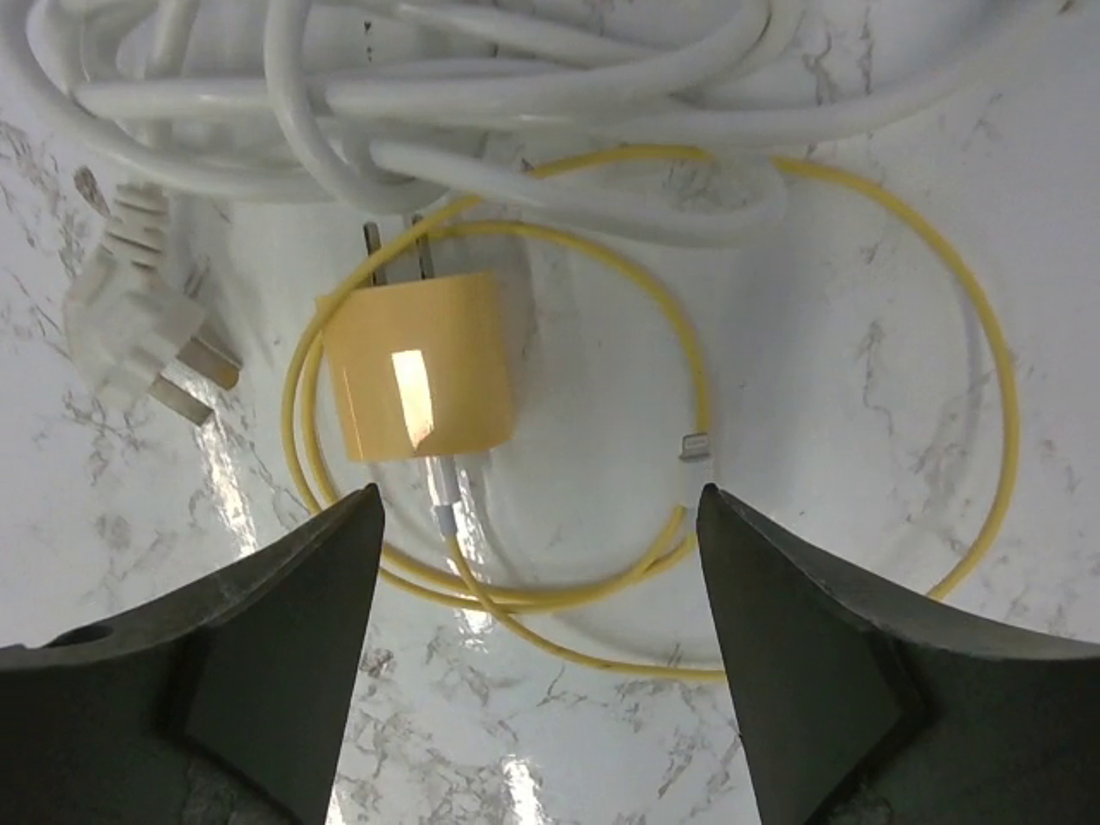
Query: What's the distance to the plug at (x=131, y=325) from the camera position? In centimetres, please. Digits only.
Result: 16.5
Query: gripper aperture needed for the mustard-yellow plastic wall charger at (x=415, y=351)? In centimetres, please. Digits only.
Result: 4.2
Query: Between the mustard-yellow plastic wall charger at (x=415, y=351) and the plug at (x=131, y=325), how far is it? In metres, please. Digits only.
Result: 0.073
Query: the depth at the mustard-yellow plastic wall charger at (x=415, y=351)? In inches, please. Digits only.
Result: 6.1
